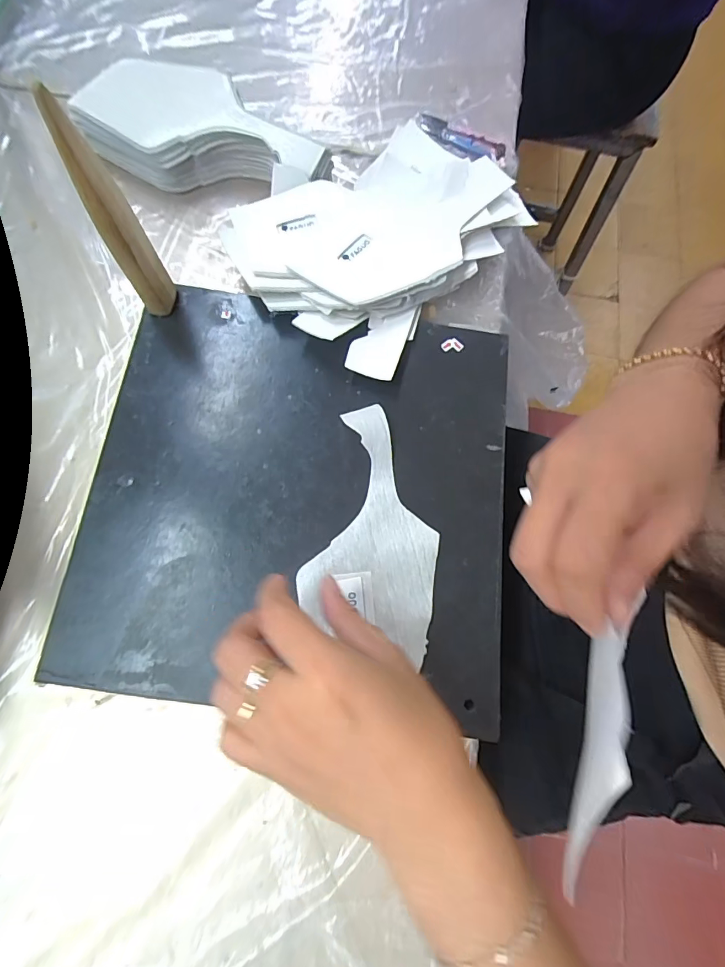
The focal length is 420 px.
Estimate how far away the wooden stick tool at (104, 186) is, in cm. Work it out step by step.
Opposite edges: (34, 83), (169, 314)
Actual size across the view ~ 17.3 cm
Apparent size = sqrt((169 - 34)**2 + (314 - 83)**2) = 268 px
Depth = focal length * actual size / apparent size = 420 * 17.3 / 268 = 27.1 cm
